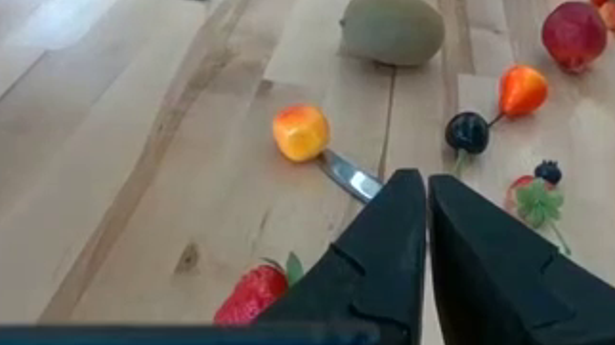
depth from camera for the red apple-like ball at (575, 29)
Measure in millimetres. 448
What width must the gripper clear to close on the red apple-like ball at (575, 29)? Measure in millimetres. 45
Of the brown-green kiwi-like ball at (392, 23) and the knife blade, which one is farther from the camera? brown-green kiwi-like ball
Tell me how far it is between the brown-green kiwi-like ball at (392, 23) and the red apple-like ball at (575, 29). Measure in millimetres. 137
